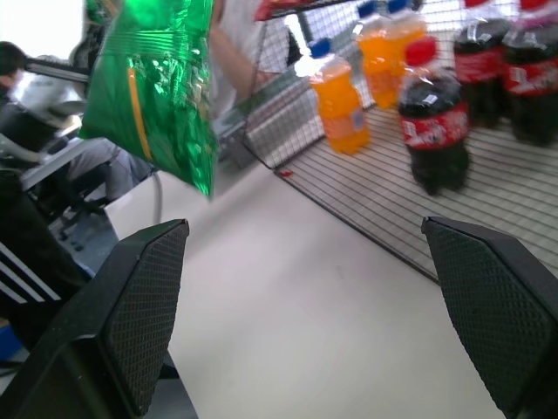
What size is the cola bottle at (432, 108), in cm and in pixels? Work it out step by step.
Actual span: about 15.1 cm
Opposite edges: (418, 40), (449, 188)
Span in pixels = sqrt((449 - 418)^2 + (188 - 40)^2) = 151 px
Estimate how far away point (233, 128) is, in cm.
58.1
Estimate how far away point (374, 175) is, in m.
0.45
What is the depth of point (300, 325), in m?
0.32
